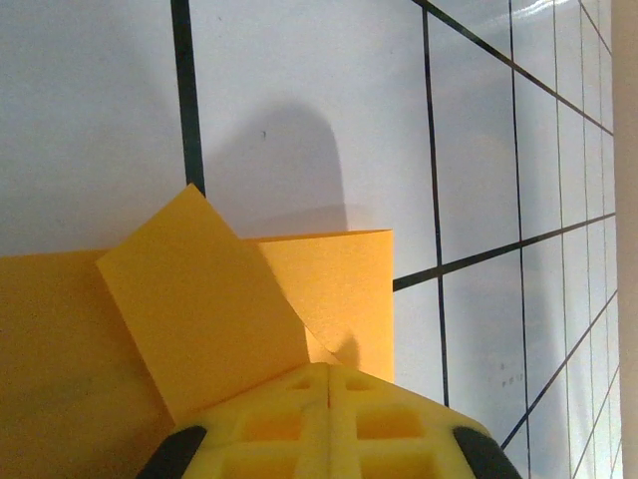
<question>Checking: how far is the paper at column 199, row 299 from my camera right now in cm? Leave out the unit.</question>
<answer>7</answer>
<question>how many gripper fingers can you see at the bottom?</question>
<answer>there are two gripper fingers.</answer>
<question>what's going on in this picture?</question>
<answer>a yellow gripper is right up against some flat orange pieces that look like paper, on a surface of pale tiles with dark lines between them.</answer>
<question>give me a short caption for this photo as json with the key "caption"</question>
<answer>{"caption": "yellow gripper over orange pieces on pale tiles"}</answer>
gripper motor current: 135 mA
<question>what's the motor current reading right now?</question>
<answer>135 mA</answer>
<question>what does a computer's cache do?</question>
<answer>it keeps recently or often used data close by so it can be reached faster.</answer>
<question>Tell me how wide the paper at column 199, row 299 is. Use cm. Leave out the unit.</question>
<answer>3</answer>
